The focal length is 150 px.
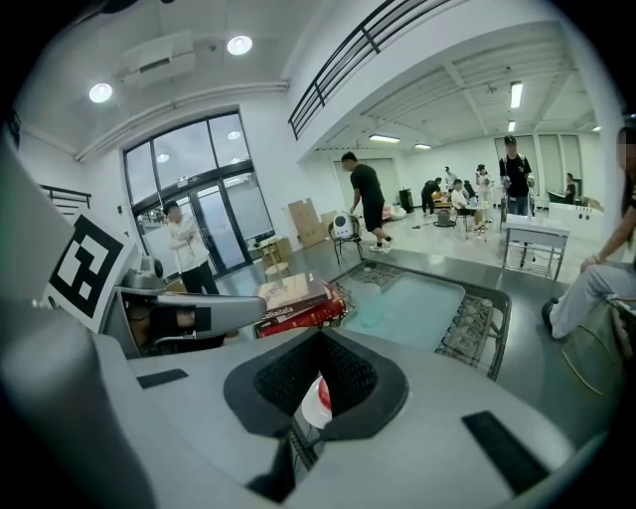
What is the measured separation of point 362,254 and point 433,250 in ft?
4.512

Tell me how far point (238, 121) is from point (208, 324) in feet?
17.177

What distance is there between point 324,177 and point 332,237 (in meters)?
2.678

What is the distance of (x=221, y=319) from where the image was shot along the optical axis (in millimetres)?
91

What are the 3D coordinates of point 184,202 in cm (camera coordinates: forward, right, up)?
(296.5, -344.4, 130.5)

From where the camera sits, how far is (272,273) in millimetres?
2088

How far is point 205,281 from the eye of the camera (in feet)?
5.451

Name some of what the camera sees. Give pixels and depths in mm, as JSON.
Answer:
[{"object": "cup", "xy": [368, 301], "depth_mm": 353}, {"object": "tray", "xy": [422, 299], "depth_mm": 387}]

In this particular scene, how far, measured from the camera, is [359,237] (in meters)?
2.352

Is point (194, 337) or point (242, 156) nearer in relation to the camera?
point (194, 337)

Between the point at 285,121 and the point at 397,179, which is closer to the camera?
the point at 285,121

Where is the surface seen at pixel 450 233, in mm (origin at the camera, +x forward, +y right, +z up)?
(2773, 2980, 463)

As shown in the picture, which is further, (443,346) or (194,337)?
(443,346)

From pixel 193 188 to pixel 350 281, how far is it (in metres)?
4.463

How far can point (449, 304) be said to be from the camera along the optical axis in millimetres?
327

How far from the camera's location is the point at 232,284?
9.940 feet

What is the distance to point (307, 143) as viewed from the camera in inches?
123.75

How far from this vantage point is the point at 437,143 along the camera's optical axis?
373.1 cm
